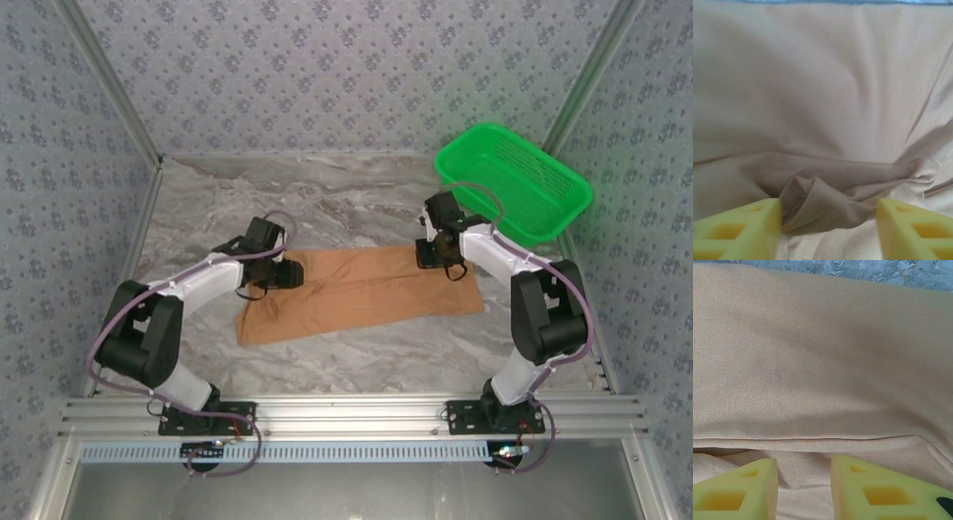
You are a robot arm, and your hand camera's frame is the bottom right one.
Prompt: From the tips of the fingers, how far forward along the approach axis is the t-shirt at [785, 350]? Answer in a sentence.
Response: For the fingertips to be even with the t-shirt at [785, 350], the arm must advance 6.1 centimetres.

